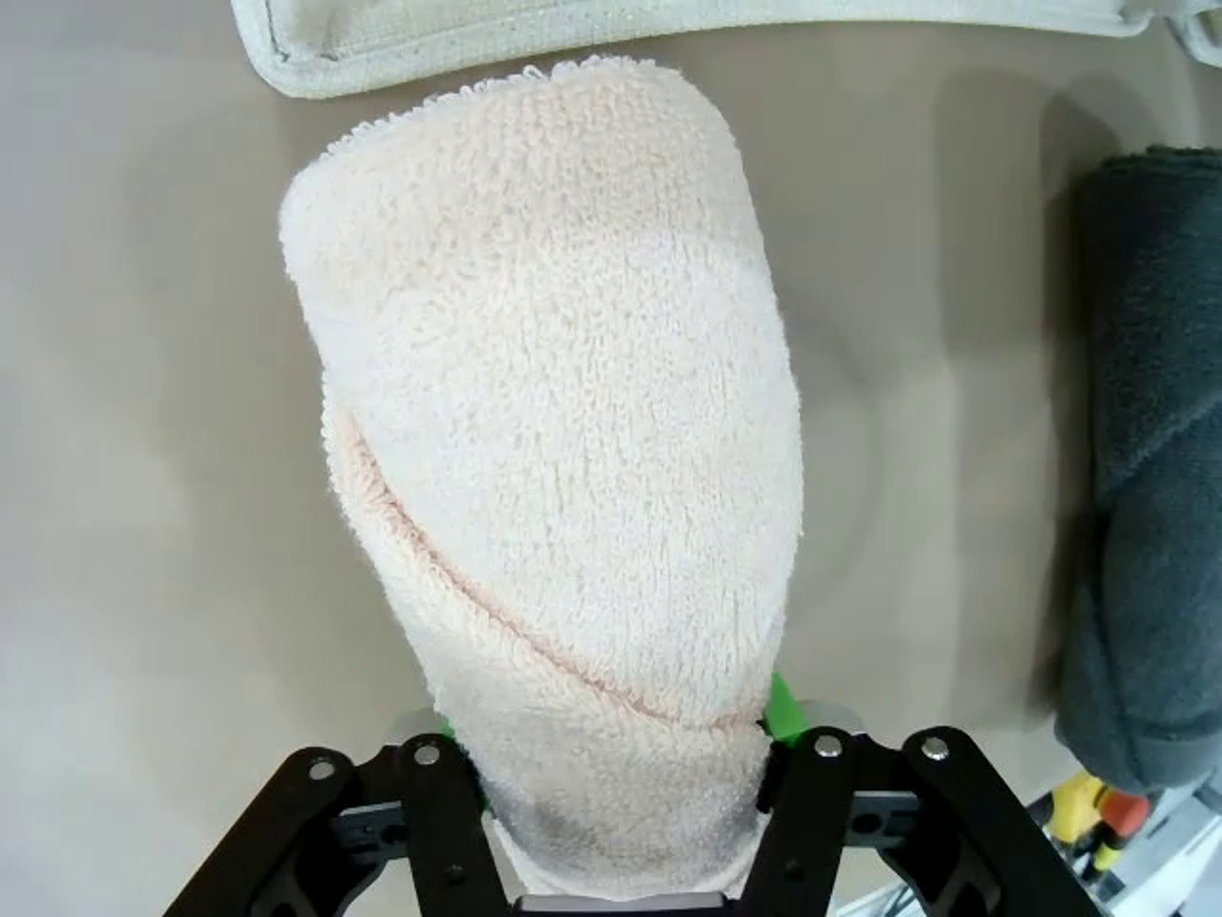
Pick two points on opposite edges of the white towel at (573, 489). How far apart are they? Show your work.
Physical span ≈ 6.5 cm
Endpoints: (357, 535), (798, 442)
Span in the image = sqrt((798 - 357)^2 + (535 - 442)^2) = 451 px
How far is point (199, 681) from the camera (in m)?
0.16
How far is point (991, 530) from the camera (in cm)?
20.2
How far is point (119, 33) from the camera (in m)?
0.11
